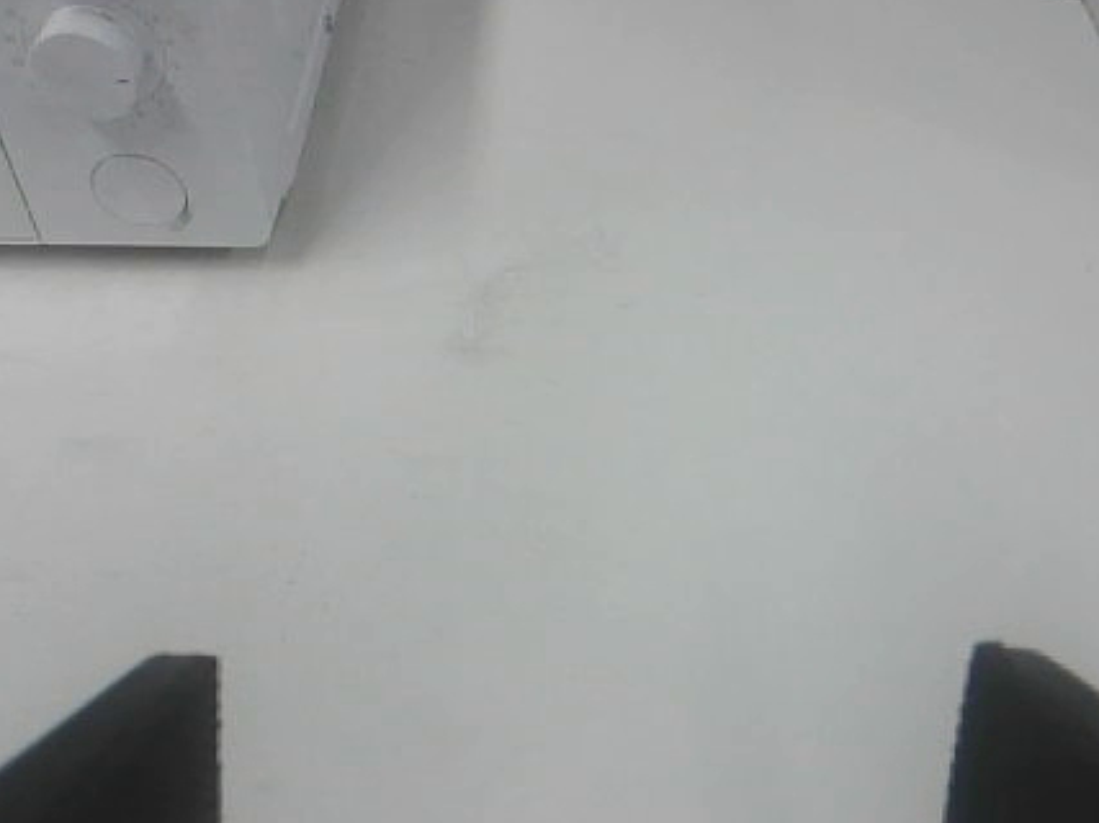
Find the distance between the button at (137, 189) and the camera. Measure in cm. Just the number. 50.2
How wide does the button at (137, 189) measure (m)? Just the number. 0.036
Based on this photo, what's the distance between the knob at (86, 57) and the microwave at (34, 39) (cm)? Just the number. 2.8
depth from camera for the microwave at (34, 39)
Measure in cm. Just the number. 45.4
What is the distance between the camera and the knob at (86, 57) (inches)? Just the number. 17.4
